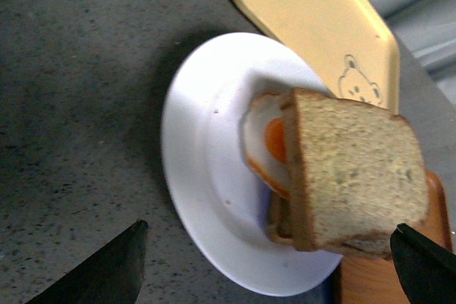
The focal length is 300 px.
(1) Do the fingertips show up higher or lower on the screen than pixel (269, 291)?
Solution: higher
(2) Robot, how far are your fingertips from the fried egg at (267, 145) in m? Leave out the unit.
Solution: 0.145
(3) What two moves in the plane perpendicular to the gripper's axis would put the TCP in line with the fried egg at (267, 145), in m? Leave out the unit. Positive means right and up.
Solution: 0.011, -0.035
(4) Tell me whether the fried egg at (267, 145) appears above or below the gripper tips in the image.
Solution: above
